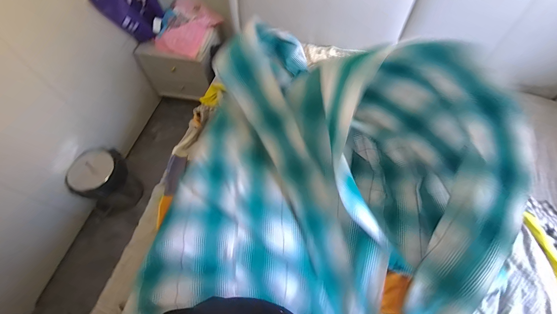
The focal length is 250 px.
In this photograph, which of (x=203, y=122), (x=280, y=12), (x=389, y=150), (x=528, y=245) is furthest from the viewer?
(x=280, y=12)

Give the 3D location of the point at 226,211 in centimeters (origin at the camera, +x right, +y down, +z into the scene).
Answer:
(-17.5, 18.4, 85.0)

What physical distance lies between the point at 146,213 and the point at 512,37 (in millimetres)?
1613

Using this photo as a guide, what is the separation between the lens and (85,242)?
129.6cm

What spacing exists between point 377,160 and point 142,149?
4.655ft

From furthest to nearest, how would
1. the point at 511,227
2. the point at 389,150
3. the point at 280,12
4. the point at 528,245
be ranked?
the point at 280,12
the point at 389,150
the point at 528,245
the point at 511,227

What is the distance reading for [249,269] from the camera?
770mm

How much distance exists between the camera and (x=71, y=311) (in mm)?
1141

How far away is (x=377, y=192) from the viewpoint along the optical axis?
95.3 cm

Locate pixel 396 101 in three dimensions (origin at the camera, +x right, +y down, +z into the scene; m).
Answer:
(0.395, -0.186, 0.850)

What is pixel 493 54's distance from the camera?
3.577 feet

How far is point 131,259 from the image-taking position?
87.1cm

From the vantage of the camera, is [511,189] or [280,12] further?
[280,12]

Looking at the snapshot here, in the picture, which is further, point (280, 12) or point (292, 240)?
point (280, 12)

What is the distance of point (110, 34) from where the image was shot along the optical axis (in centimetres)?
122.4

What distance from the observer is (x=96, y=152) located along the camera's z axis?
1295 mm

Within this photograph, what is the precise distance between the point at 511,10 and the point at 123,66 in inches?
72.24

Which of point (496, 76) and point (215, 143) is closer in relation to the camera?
point (215, 143)

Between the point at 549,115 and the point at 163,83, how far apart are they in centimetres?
198.5

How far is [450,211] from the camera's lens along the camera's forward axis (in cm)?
73.8

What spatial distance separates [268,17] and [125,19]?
2.377ft

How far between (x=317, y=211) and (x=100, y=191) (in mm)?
1024

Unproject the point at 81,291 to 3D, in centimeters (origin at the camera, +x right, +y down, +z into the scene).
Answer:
(-91.3, 62.4, 117.1)
